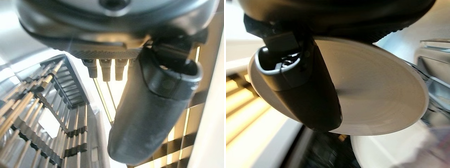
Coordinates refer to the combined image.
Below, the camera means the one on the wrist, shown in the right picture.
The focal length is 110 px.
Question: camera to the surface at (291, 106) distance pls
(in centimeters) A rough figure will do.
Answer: Maybe 7 centimeters.

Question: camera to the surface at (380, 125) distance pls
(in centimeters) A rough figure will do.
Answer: Maybe 19 centimeters.

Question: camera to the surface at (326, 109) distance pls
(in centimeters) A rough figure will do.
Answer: Maybe 9 centimeters.

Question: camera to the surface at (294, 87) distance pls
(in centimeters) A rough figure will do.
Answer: Maybe 6 centimeters.

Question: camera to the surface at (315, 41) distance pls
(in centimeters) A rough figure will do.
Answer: Maybe 7 centimeters.

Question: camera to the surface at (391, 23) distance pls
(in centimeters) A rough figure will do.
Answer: Maybe 6 centimeters.

